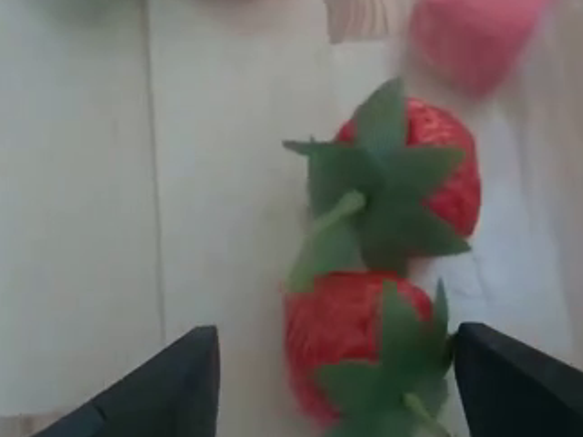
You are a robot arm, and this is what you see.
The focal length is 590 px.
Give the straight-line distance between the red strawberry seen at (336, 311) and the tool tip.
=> 8 mm.
